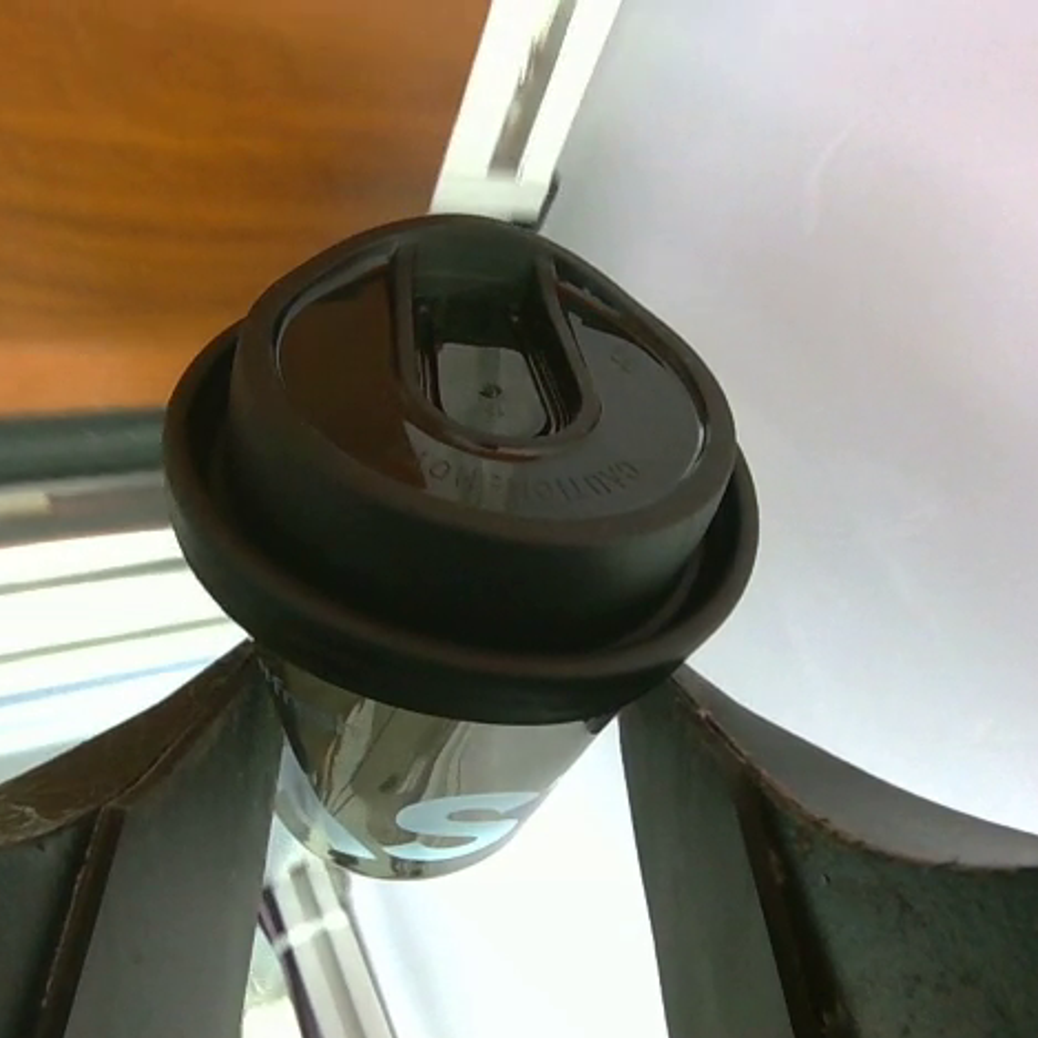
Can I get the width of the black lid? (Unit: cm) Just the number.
7.2
